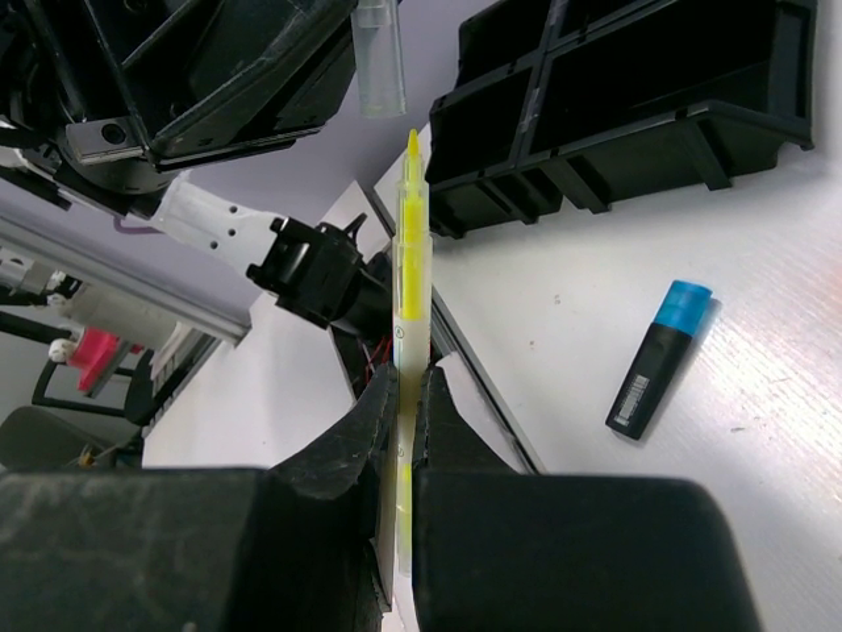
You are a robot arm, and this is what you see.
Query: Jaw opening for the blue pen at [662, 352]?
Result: Approximately 2.4 cm
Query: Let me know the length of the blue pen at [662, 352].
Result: Approximately 10.3 cm
